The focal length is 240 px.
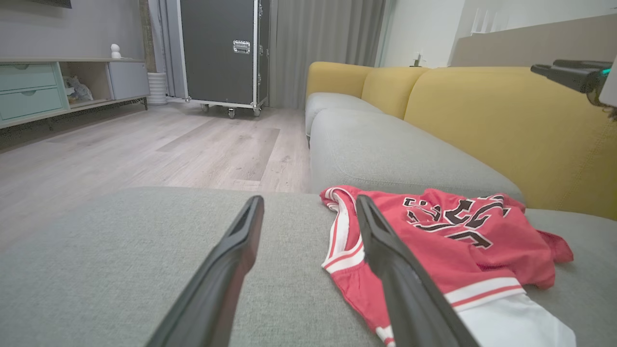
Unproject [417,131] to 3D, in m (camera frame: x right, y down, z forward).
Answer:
(0.511, -0.249, 1.107)

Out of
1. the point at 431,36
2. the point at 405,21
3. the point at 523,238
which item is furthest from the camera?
the point at 405,21

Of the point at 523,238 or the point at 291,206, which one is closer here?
the point at 523,238

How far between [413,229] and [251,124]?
90.05 inches

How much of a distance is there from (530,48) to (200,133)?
6.959 feet

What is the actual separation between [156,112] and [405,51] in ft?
8.677

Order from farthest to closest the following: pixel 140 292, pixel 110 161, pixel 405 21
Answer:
pixel 405 21, pixel 110 161, pixel 140 292

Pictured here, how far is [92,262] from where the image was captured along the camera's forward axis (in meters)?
0.229

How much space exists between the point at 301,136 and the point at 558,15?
1.750 meters

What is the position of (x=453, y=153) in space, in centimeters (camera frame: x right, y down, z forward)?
(51.2, -11.1, 83.1)

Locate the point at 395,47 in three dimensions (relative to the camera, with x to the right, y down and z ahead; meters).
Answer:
(0.970, -1.524, 2.603)

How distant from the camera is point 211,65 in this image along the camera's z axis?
7.372 ft

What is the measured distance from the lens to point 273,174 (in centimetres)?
134.8

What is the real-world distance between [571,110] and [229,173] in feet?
4.402

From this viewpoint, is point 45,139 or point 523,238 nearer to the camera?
point 523,238

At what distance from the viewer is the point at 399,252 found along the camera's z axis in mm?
71

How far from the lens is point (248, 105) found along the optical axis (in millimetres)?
2424

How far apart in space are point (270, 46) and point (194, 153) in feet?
7.353

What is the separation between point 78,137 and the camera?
1.574 meters

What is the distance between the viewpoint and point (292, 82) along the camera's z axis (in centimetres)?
338.6

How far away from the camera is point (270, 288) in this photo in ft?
0.706

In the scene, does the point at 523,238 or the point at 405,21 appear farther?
the point at 405,21

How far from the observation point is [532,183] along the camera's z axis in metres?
0.663
